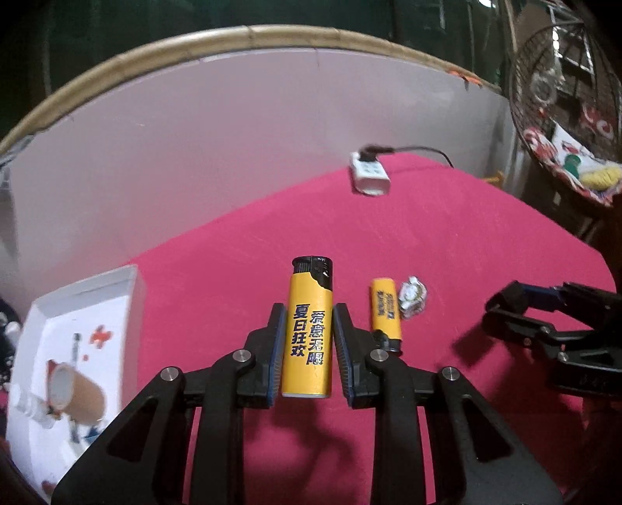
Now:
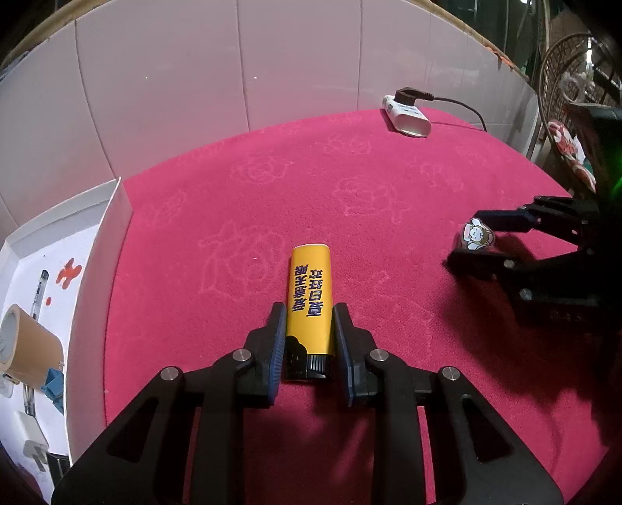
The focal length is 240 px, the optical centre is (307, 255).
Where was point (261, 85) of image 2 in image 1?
[238, 168]
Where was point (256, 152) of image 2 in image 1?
[239, 232]
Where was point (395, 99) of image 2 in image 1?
[359, 158]
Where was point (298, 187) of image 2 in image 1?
[271, 266]
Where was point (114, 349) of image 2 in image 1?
hidden
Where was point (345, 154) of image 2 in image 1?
[310, 228]
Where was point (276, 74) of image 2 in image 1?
[250, 155]
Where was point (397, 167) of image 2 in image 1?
[354, 234]
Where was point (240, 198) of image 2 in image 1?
[228, 278]
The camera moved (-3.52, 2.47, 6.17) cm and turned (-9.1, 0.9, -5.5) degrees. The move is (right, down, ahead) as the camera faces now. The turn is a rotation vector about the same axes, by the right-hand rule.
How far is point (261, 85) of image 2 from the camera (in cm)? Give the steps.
In image 1: (238, 168)
Lens distortion: too large to triangulate
Depth by eye ≈ 24.9 cm
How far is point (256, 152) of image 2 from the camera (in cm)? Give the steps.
In image 1: (239, 232)
Lens distortion: too large to triangulate
Depth by eye ≈ 24.4 cm
